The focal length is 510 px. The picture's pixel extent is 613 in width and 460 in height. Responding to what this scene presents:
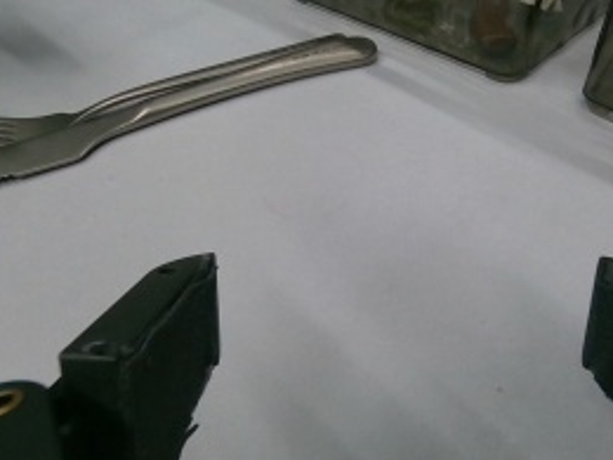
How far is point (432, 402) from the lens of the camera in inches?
5.01

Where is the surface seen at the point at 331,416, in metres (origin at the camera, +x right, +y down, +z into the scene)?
(0.007, 0.048, 0.130)

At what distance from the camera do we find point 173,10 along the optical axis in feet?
1.01

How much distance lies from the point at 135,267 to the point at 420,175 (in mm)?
103

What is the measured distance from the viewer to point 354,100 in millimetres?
220

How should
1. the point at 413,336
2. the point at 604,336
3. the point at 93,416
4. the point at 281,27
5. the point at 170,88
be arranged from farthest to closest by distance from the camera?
the point at 281,27 > the point at 170,88 > the point at 413,336 > the point at 604,336 > the point at 93,416

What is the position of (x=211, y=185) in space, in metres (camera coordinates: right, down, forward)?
(-0.035, -0.017, 0.198)

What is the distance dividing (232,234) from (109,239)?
45mm

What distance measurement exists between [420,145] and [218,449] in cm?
12.8

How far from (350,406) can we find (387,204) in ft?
0.24

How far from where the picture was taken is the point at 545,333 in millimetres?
134

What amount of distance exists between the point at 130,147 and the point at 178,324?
162mm

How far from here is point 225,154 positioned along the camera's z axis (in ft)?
0.69

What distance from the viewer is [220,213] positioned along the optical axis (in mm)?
186

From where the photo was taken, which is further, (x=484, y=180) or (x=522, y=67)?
(x=522, y=67)

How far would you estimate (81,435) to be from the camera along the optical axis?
0.07m

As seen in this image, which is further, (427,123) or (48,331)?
(427,123)

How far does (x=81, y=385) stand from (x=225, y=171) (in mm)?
144

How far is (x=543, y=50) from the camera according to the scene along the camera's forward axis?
0.21m

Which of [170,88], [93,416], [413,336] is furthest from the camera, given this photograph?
[170,88]

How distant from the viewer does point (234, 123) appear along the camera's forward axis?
22.2 cm

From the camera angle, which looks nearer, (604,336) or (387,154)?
(604,336)

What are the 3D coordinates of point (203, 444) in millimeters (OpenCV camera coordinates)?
(-26, 54, 130)
